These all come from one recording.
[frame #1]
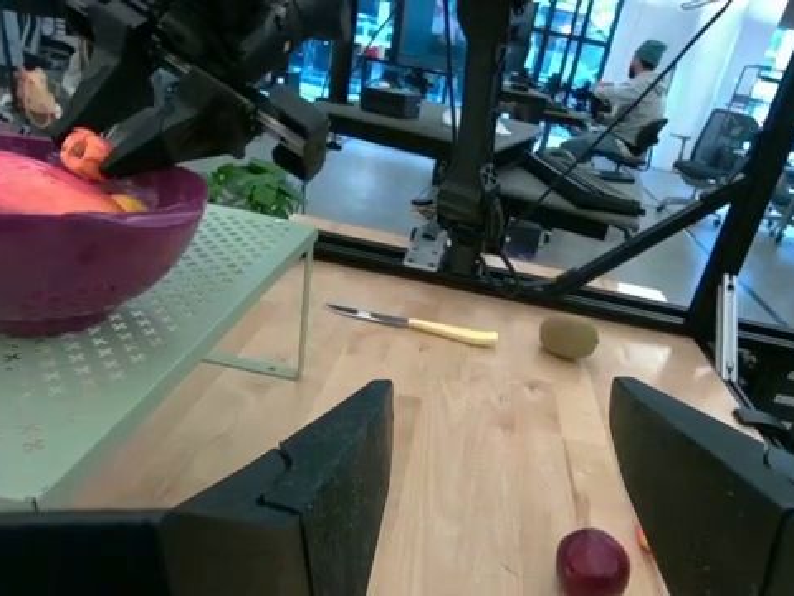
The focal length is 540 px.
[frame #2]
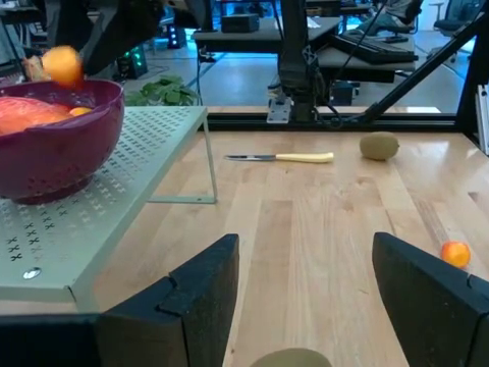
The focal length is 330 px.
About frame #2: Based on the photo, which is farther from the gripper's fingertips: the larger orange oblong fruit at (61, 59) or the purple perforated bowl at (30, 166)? the larger orange oblong fruit
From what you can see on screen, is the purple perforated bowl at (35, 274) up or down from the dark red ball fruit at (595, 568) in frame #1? up
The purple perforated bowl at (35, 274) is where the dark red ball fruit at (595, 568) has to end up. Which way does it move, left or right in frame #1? left
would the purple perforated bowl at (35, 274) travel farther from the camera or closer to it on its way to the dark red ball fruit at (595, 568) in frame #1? farther
